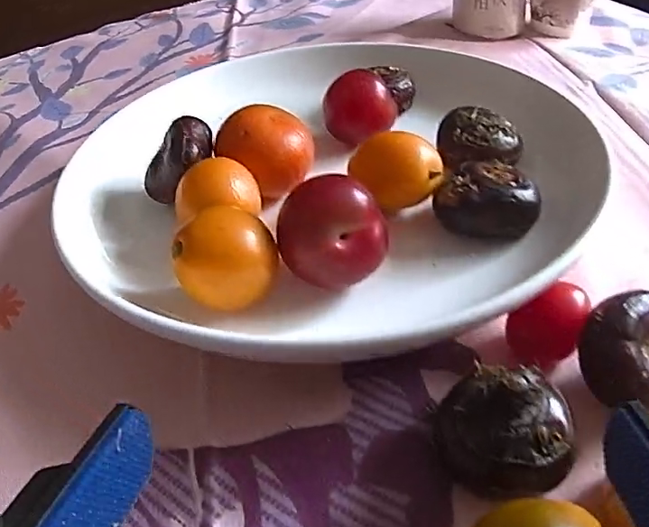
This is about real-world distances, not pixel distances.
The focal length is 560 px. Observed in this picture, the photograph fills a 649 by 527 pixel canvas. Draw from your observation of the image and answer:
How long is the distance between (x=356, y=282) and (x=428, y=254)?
3.8 cm

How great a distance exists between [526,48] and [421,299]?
1.002 ft

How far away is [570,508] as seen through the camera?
11.4cm

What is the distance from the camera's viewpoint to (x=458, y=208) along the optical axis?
21.2cm

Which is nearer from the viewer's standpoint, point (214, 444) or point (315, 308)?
point (214, 444)

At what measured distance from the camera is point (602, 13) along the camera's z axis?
452 mm

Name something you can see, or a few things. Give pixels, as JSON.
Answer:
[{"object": "white plate", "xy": [566, 240]}]

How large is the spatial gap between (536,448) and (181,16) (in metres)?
0.527

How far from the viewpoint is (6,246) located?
263mm

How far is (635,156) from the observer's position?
27.6cm

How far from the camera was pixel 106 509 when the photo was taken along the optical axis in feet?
0.297

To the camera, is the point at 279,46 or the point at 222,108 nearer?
the point at 222,108

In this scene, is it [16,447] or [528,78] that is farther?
[528,78]

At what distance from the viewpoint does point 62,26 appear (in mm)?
998

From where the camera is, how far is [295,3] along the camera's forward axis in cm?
52.8

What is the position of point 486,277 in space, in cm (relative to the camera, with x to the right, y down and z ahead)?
(6.1, 0.5, 20.3)

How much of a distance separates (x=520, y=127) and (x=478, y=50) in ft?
0.548

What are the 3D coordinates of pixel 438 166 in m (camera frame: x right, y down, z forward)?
(0.046, -0.040, 0.223)
